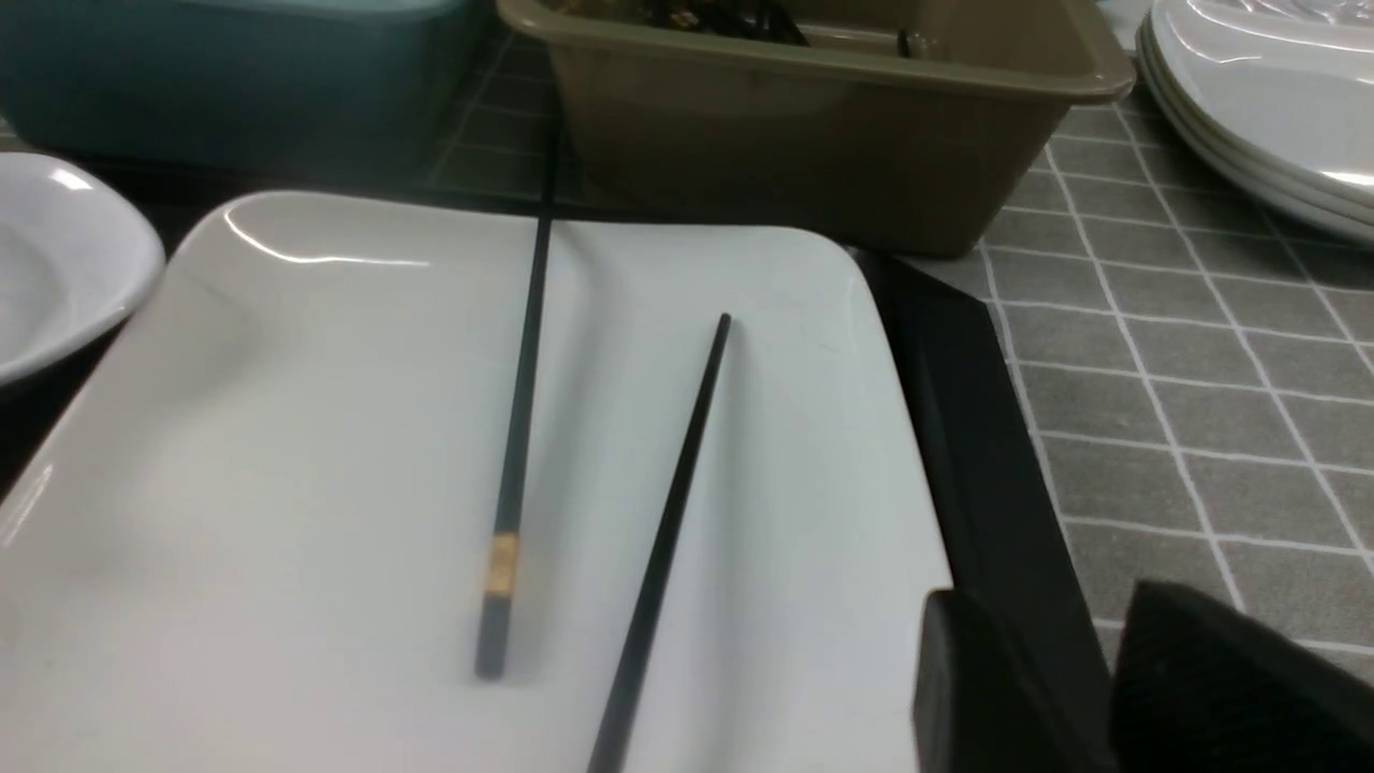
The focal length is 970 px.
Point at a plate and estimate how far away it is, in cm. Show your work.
Pixel: (245, 513)
Opposite edges: (18, 483), (925, 483)
Size in the image = 925 − 18 = 907 px
Real size ≈ 24.2 cm
Distance from the camera = focal length × real size ÷ size in the image = 970 × 24.2 ÷ 907 = 25.9 cm
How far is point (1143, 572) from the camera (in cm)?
28.5
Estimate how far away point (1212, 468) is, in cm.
31.9
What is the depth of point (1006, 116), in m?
0.339
